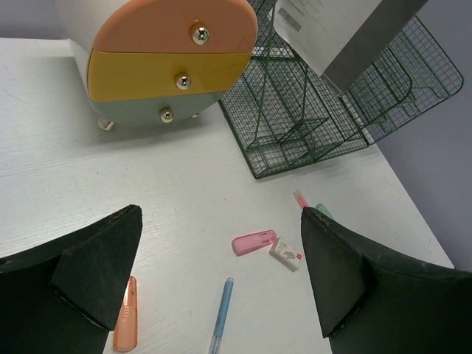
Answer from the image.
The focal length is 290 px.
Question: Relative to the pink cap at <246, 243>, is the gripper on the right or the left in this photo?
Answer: left

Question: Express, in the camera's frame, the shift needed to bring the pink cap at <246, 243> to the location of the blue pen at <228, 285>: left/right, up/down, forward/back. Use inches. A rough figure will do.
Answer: left by 1 in, then down by 2 in, then back by 2 in

